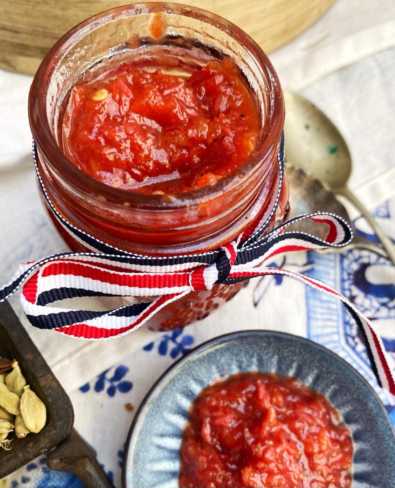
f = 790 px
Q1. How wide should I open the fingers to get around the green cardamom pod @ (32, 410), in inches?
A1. 0.3 in

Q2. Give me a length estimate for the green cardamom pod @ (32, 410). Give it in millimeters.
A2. 16 mm

